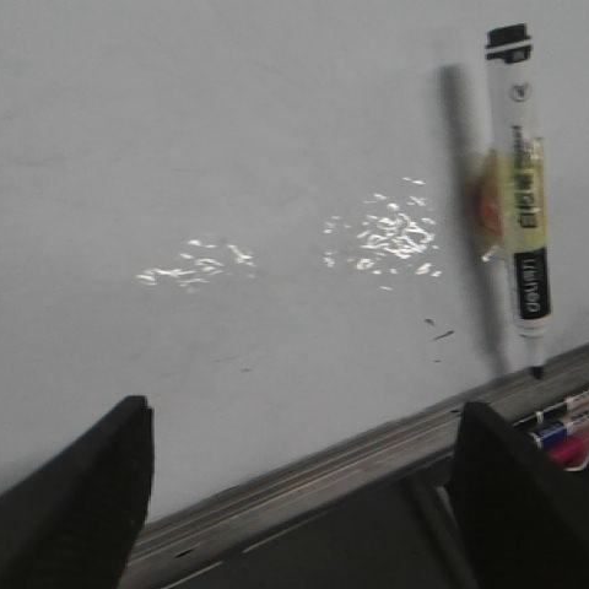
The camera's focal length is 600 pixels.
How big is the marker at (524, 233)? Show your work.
True span ~ 13.5 cm
Edges: (508, 27), (536, 377)
Span in pixels = sqrt((536 - 508)**2 + (377 - 27)**2) = 351 px
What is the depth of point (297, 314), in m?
0.216
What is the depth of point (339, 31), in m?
0.208
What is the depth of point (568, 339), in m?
0.279
